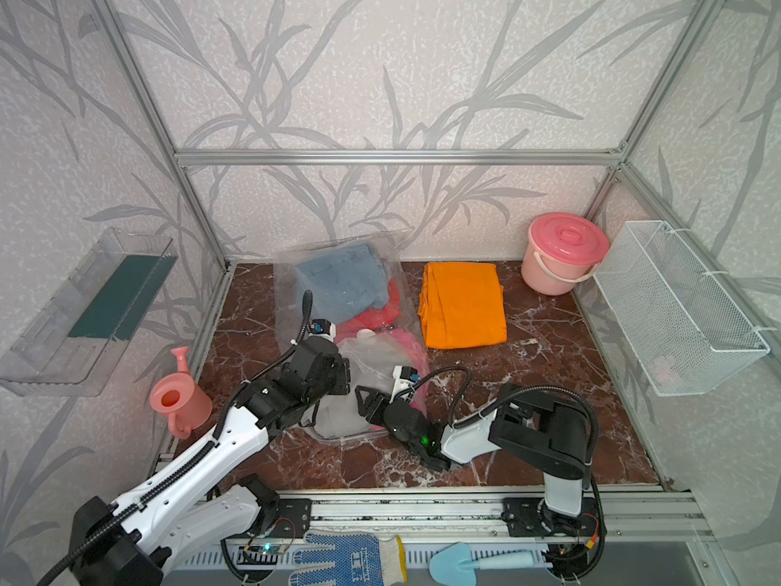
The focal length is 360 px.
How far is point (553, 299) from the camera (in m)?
1.140
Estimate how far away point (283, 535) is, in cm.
72.9
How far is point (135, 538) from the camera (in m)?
0.390
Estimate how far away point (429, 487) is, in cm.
79.7
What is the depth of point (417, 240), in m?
1.216
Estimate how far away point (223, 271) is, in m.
1.249
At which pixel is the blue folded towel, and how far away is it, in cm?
(344, 281), 103.9 cm
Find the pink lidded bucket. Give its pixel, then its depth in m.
(563, 250), 1.000 m
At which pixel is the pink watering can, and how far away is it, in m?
(187, 403), 0.797 m
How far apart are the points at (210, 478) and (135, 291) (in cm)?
39.4
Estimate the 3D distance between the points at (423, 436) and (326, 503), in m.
0.283
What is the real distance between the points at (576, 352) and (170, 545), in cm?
100.4
